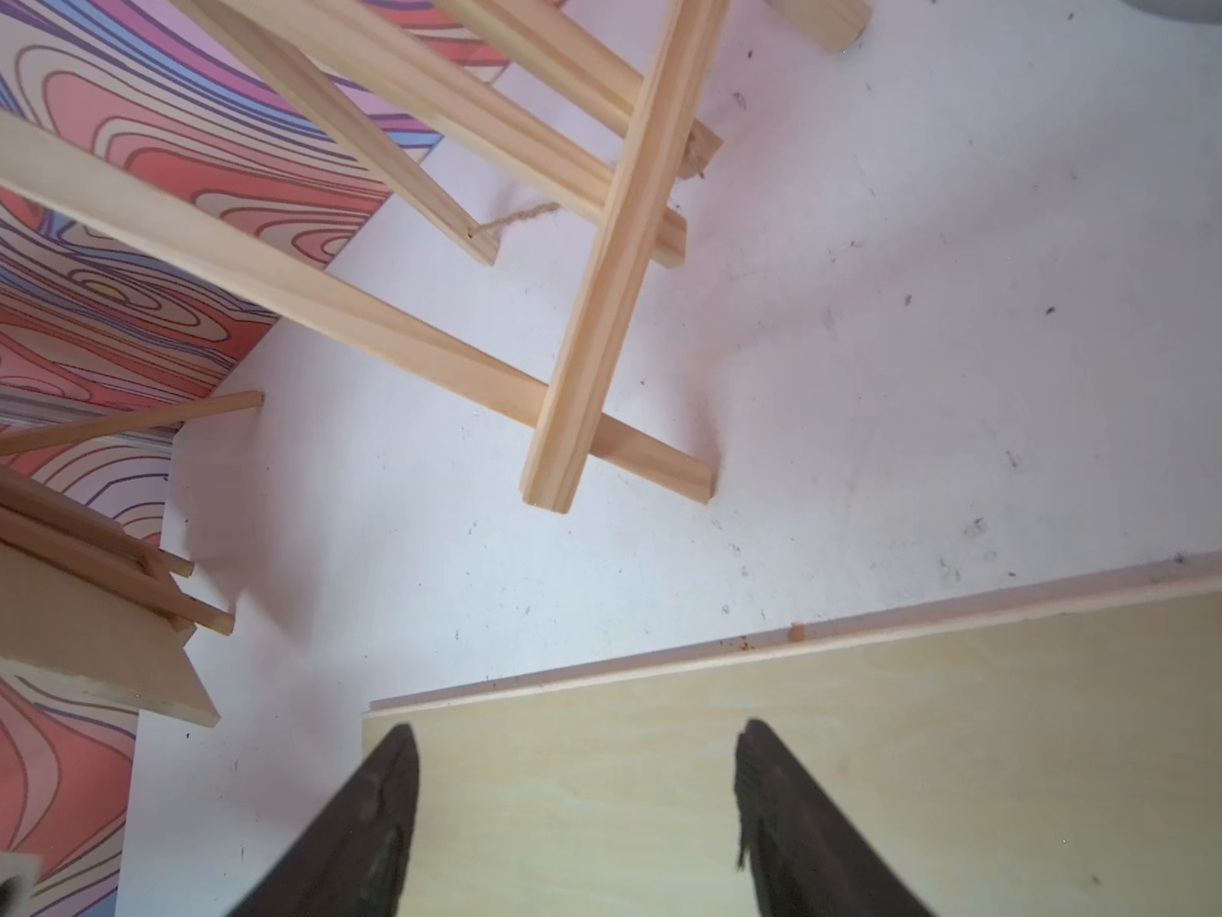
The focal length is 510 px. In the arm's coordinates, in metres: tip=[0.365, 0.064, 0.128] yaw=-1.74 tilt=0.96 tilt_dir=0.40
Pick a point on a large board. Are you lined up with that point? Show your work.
Large board: at (1097, 762)
Going straight down, the gripper lands at: (781, 693)
Gap right in the picture ≈ 0.080 m
Gap up in the picture ≈ -0.009 m
Picture right, in the arm's axes = (cos(yaw), sin(yaw)) = (cos(-1.74), sin(-1.74)) = (-0.168, -0.986)
Picture up, in the arm's axes = (-sin(yaw), cos(yaw)) = (0.986, -0.168)
Move = gap right × picture right + gap up × picture up = 0.080 × (-0.168, -0.986) + (-0.009) × (0.986, -0.168) = (-0.022, -0.077) m
New position = tip + move = (0.365, 0.064) + (-0.022, -0.077) = (0.343, -0.013) m
Distance to move = √((-0.022)² + (-0.077)²) = 0.080 m
Lined up (within 0.02 m)? 0.080 ≥ 0.02, so no
